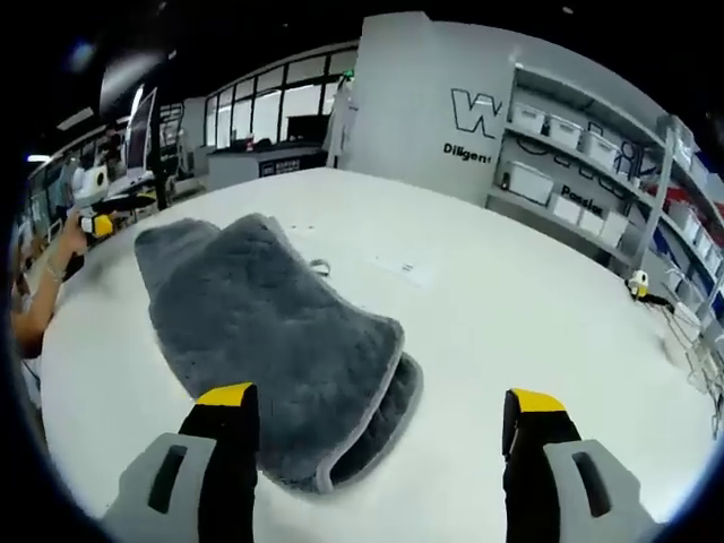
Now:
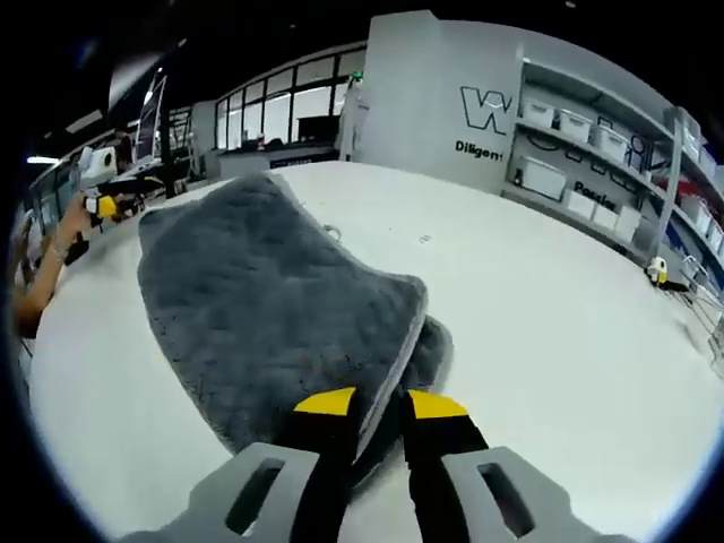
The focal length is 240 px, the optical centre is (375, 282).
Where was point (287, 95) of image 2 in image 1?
[277, 92]
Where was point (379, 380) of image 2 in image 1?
[362, 410]
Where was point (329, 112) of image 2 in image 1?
[319, 111]
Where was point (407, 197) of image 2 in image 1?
[393, 216]
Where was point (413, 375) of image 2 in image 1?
[391, 405]
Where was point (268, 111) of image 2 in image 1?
[258, 109]
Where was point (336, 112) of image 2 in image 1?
[326, 111]
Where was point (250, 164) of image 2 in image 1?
[239, 165]
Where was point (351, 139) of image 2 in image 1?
[339, 140]
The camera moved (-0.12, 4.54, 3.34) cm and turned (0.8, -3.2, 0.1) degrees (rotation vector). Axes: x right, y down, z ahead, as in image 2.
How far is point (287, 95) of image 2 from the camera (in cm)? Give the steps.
In image 1: (277, 92)
Lens distortion: too large to triangulate
Estimated depth ≈ 329.0 cm
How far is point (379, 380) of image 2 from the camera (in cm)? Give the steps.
In image 1: (362, 410)
Lens distortion: too large to triangulate
Estimated depth ≈ 11.8 cm
